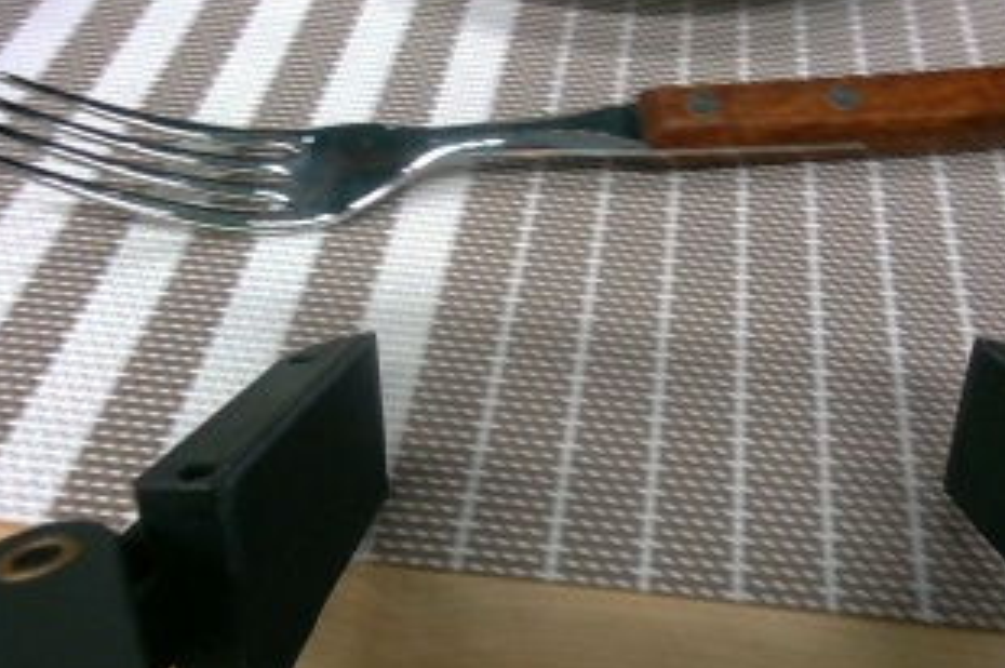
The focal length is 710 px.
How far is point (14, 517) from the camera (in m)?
0.097
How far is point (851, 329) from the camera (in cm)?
11.7
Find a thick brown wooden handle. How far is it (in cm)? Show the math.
Position in the image: (961, 108)
Endpoints: (888, 77), (893, 154)
Size in the image = sqrt((893 - 888)**2 + (154 - 77)**2) = 77 px
Actual size ~ 1.4 cm
Depth = focal length * actual size / size in the image = 710 * 1.4 / 77 = 12.9 cm
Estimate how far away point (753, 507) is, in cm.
10.2
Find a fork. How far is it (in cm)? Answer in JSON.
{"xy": [183, 173], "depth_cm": 12.8}
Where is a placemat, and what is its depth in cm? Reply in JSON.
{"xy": [675, 335], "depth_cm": 11.5}
